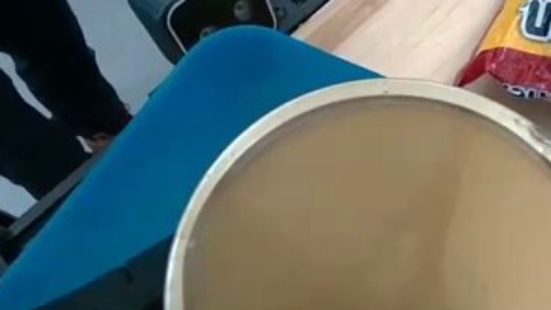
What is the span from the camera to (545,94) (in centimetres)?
15.6

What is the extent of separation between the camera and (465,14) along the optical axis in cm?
21.1

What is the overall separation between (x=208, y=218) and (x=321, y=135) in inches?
0.80

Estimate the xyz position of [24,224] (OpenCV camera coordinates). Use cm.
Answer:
(-10.3, 2.9, 21.7)

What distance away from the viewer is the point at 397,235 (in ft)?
0.24

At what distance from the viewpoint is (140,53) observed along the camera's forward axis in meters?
1.37

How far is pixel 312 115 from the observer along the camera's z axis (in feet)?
0.24

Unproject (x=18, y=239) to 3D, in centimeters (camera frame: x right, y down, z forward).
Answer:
(-10.5, 3.5, 21.7)

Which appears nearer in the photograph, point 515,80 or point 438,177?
point 438,177

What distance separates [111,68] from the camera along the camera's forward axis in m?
1.36

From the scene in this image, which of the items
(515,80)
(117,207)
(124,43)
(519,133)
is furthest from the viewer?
(124,43)

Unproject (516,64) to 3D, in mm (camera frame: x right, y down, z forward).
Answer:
(82, -31, 158)

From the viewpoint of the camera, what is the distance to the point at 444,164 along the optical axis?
2.73 inches

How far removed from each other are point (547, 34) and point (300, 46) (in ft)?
0.28

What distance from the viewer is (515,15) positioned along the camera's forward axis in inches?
6.31

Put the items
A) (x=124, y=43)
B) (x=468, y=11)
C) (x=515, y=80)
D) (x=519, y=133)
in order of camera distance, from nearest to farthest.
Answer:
(x=519, y=133)
(x=515, y=80)
(x=468, y=11)
(x=124, y=43)

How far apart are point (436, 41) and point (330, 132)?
0.16 m

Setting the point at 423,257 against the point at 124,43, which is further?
the point at 124,43

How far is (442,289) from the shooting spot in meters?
0.07

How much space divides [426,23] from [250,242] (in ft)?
0.57

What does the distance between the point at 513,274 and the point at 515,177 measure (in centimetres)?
1.4

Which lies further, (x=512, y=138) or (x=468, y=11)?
(x=468, y=11)
